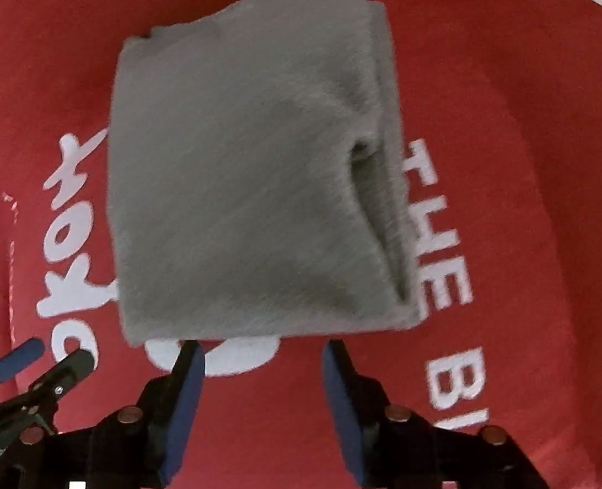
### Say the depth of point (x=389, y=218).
It's roughly 0.162 m from the lens.

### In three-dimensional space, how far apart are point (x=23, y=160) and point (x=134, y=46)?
Around 0.299 m.

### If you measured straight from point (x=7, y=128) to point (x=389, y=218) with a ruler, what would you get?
0.475 m

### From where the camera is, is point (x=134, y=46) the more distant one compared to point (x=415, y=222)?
Yes

